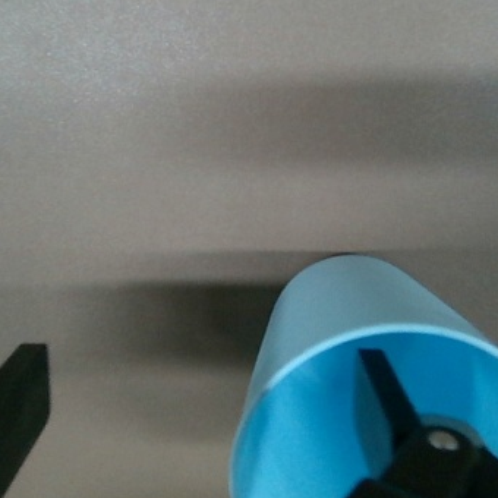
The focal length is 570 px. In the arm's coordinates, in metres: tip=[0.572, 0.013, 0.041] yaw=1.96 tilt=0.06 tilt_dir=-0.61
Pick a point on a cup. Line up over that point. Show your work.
Cup: pixel (349, 317)
Spot straight below the gripper: (216, 319)
Error right in the picture ~ 0.040 m
Error up in the picture ~ 0.028 m
Picture right, in the arm's axes = (cos(yaw), sin(yaw)) = (cos(1.96), sin(1.96)) = (-0.379, 0.925)
Picture up, in the arm's axes = (-sin(yaw), cos(yaw)) = (-0.925, -0.379)
Move = error right * picture right + error up * picture up = 0.040 * (-0.379, 0.925) + 0.028 * (-0.925, -0.379) = (-0.041, 0.026) m
Goal = tip + move = (0.572, 0.013) + (-0.041, 0.026) = (0.531, 0.039) m
Distance to move = sqrt((-0.041)**2 + 0.026**2) = 0.049 m
Lined up already (within 0.02 m)? 0.049 >= 0.02, so no
